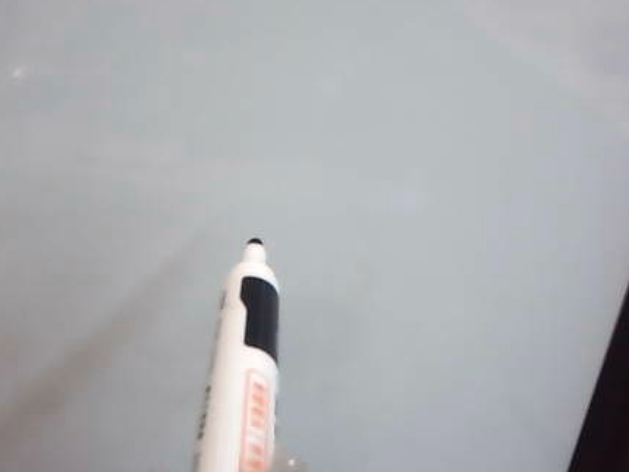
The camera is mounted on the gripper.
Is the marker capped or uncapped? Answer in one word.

Uncapped

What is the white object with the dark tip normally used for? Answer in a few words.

Writing or drawing

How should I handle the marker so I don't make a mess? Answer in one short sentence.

Hold it by the barrel and keep the tip away from skin and clothes.

Less than 19 centimetres from the camera: is that where the point at <50, 198> is?

no

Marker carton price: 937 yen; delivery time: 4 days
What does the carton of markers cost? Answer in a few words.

937 yen

